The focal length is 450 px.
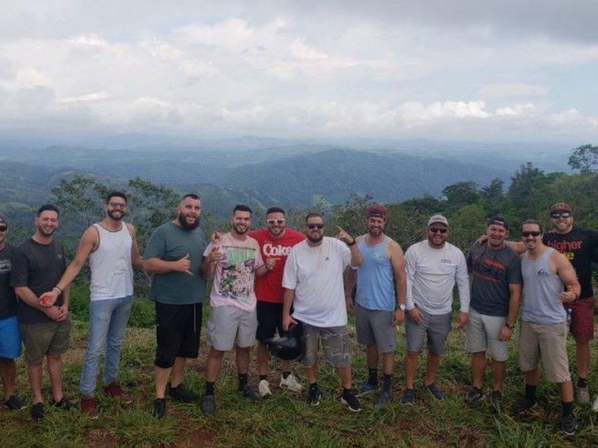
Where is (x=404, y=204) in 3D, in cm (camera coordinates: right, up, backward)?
(1137, 210, -4907)

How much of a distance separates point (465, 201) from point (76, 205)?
1677 inches

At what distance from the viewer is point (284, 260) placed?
4.71 metres

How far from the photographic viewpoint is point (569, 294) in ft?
13.7

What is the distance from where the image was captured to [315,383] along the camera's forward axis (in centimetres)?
480

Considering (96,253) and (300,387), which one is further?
(300,387)

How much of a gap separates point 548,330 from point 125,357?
4.95 metres

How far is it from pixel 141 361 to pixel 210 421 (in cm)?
193

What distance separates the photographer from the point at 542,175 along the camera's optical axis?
191 feet

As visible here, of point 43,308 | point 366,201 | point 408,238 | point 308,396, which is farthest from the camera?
point 366,201

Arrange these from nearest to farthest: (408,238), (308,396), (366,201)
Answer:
(308,396)
(408,238)
(366,201)

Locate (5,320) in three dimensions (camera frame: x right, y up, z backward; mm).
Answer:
(-2748, -903, -4152)

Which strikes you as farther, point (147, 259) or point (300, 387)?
point (300, 387)

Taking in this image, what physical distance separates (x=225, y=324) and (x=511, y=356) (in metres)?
3.77

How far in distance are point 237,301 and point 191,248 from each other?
69cm

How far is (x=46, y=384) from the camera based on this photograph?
5.10 meters

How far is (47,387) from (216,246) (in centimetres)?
266

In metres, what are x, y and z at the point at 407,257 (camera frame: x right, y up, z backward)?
(1.13, -0.35, -4.75)

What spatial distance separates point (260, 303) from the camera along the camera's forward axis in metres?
4.77

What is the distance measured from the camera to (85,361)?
14.1 feet

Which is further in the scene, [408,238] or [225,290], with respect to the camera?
[408,238]

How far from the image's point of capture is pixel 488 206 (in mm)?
47912

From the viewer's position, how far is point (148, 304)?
14348 millimetres
